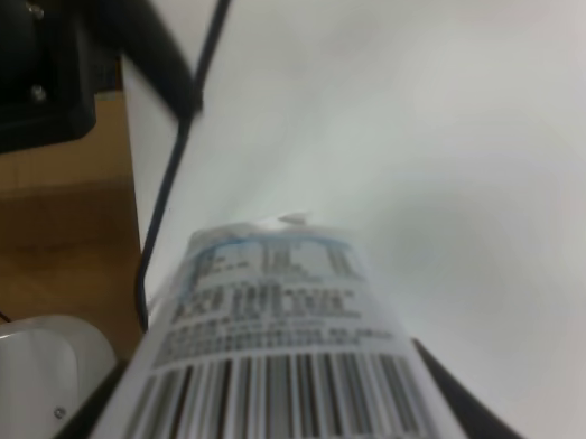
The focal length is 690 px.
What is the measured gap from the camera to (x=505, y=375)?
0.367 m

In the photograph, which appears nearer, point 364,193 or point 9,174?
point 364,193

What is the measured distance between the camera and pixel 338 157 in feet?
1.465

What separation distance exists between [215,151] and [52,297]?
3.227 feet

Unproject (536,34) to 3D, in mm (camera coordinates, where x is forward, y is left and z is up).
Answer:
(477, -168, 128)

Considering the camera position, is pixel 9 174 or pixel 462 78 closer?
pixel 462 78

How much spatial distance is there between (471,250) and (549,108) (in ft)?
0.384

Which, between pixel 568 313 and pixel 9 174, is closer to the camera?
pixel 568 313

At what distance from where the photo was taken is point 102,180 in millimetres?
1387

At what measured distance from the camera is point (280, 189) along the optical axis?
0.440 metres

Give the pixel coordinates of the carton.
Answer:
(280,383)

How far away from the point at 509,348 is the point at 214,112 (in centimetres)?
24.6

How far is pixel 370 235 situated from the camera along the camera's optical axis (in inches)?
16.40

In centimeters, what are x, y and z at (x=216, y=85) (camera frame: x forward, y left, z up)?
(48.4, 5.3, 9.3)

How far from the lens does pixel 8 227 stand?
4.545 feet

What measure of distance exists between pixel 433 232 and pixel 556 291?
0.078 meters

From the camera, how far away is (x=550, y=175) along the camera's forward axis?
0.423m

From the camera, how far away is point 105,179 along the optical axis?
138.6 cm
